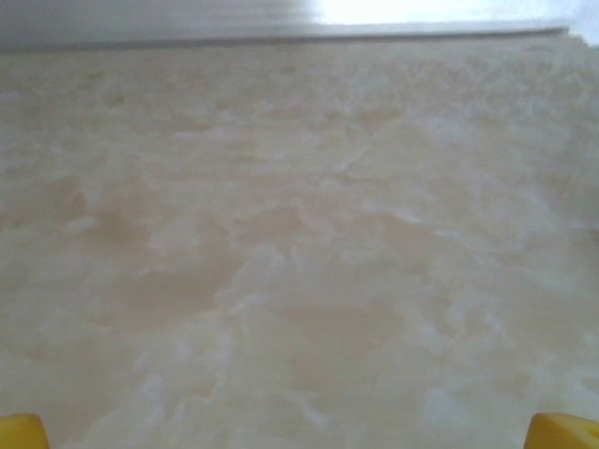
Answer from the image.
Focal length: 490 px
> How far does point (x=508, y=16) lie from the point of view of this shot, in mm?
430 millimetres
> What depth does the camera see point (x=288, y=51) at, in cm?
40.7 centimetres
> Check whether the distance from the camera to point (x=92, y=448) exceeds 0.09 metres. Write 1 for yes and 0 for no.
1
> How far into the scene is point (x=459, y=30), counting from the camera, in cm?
43.7 centimetres
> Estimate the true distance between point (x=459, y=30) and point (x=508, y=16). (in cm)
4.0 centimetres
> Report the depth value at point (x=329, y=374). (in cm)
19.5 centimetres
